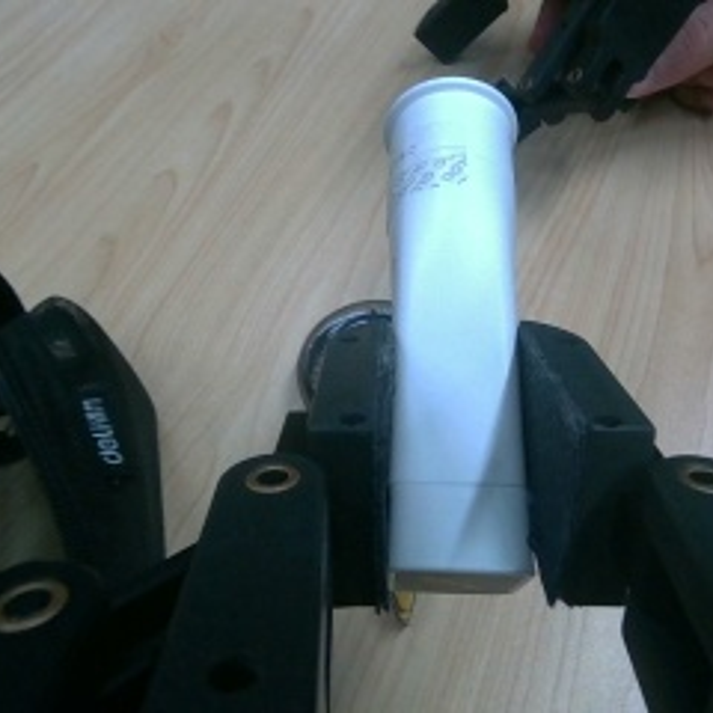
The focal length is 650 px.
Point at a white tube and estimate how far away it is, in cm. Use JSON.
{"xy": [450, 129], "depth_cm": 13.4}
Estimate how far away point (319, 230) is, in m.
0.260
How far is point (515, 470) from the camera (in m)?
0.095
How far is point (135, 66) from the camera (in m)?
0.328
